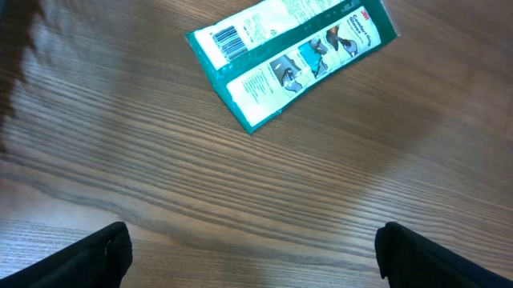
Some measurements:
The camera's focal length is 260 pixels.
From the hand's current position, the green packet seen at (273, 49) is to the right.
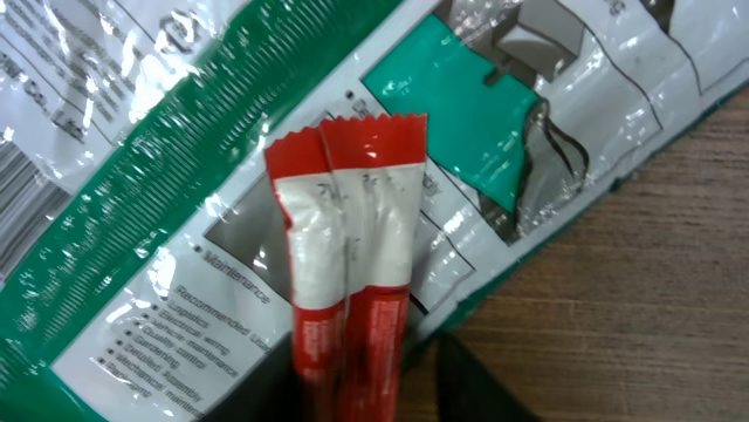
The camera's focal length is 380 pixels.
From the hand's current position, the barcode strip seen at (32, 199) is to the left.
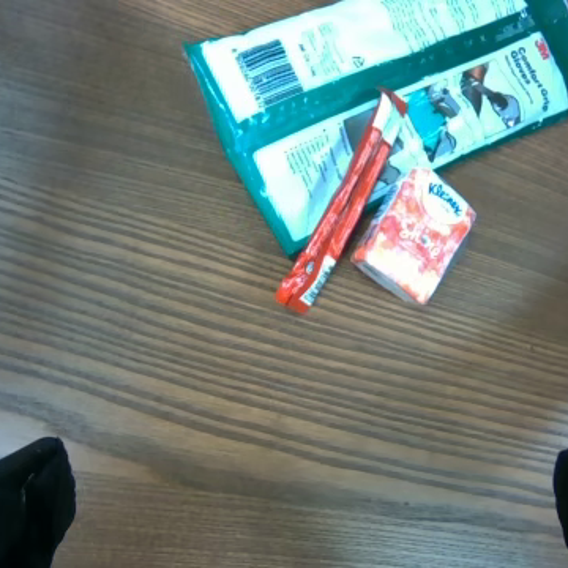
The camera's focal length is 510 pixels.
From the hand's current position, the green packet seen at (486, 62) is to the right.
